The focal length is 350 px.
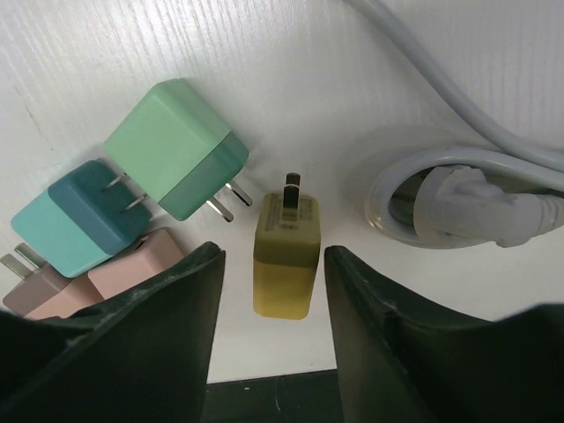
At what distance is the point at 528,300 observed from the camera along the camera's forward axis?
0.190 meters

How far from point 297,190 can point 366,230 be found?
0.175 feet

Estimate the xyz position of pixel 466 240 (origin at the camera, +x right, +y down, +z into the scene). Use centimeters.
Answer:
(7.1, 1.2, 13.1)

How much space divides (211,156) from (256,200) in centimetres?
4.3

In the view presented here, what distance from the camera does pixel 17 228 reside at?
0.157 meters

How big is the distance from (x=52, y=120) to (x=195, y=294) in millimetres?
119

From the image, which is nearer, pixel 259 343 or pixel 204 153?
pixel 204 153

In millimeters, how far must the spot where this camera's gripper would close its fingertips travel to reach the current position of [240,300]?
65

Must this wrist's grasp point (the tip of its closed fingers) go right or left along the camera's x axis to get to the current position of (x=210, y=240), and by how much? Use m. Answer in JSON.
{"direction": "left", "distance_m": 0.034}

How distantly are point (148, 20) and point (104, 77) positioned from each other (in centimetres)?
3.2

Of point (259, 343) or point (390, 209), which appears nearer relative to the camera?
point (390, 209)

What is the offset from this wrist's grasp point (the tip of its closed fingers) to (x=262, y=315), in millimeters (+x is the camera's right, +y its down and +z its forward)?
(-5, 28, 3)

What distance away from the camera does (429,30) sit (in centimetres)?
13.2

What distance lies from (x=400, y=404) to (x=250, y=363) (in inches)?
6.93

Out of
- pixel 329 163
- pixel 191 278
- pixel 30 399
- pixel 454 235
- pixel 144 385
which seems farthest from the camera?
pixel 329 163

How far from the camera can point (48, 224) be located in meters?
0.153

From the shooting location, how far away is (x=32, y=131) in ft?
0.528

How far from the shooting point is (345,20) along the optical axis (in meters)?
0.134

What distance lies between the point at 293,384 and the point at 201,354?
146 mm

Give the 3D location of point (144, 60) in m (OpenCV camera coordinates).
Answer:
(-0.057, -0.062, 0.144)

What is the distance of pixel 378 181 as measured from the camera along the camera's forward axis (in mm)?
143

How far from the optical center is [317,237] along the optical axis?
13.8 cm

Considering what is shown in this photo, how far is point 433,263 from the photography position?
0.182 metres

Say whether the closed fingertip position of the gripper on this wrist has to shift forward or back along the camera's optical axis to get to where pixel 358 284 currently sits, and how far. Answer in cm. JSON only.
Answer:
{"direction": "back", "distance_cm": 5.3}

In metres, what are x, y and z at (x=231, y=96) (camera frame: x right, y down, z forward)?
(-0.021, -0.049, 0.149)

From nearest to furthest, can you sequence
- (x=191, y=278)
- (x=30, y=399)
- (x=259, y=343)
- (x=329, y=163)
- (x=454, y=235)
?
1. (x=30, y=399)
2. (x=191, y=278)
3. (x=454, y=235)
4. (x=329, y=163)
5. (x=259, y=343)

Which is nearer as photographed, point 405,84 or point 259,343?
point 405,84
